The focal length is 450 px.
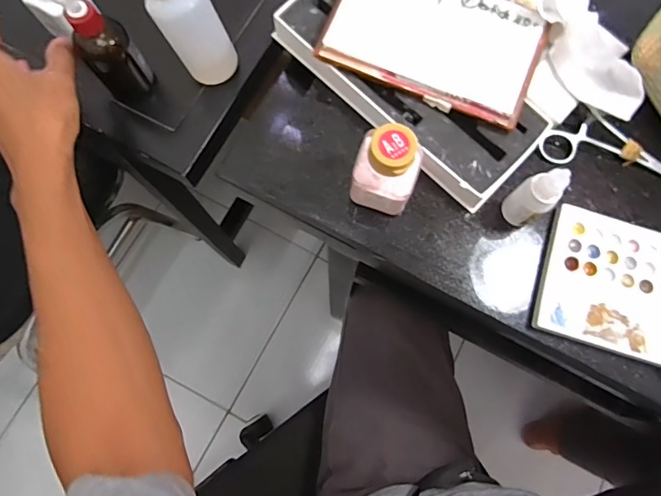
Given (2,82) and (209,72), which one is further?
(209,72)

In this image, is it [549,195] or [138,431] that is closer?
[549,195]

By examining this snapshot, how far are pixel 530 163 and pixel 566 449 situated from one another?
0.776 metres

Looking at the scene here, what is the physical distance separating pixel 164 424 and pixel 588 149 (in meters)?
0.387

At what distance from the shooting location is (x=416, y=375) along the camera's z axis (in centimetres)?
54.5

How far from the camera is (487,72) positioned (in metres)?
0.323

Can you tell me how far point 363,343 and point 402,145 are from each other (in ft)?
1.082

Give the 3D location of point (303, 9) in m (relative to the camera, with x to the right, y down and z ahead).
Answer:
(-0.020, -0.185, 0.350)

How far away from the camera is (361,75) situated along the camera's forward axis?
33.2 centimetres

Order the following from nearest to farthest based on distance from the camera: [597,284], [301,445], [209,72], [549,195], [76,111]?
[549,195] → [597,284] → [76,111] → [209,72] → [301,445]

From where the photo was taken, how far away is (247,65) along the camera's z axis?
1.455 feet

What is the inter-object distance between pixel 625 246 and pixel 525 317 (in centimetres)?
9.2

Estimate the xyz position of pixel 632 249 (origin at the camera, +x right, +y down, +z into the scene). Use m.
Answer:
(0.221, 0.001, 0.321)

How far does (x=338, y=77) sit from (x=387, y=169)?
0.355 feet

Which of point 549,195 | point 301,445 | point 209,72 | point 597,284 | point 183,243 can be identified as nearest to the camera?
point 549,195

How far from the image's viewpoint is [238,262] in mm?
1085

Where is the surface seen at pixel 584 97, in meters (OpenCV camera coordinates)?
(0.194, -0.114, 0.334)

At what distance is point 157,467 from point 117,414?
0.046 metres

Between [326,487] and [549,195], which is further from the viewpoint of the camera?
[326,487]

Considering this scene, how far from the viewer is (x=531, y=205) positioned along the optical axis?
296 mm

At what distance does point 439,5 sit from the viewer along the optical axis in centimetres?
33.0

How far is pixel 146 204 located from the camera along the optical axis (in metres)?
0.839

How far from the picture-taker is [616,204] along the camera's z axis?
1.111 ft
